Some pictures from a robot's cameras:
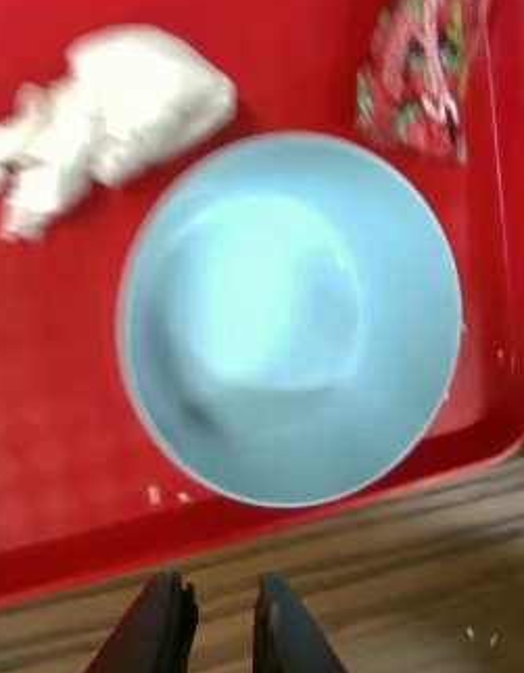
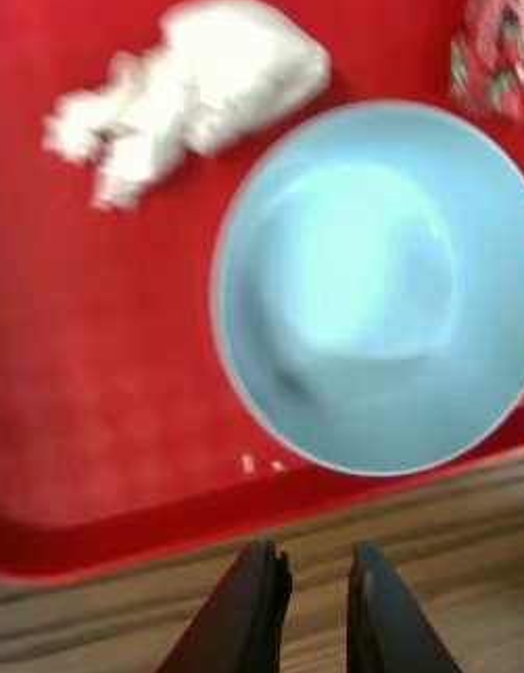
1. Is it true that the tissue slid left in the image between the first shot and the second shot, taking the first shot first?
no
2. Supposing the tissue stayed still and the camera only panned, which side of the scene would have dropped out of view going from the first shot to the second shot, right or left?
right
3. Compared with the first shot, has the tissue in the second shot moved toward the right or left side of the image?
right
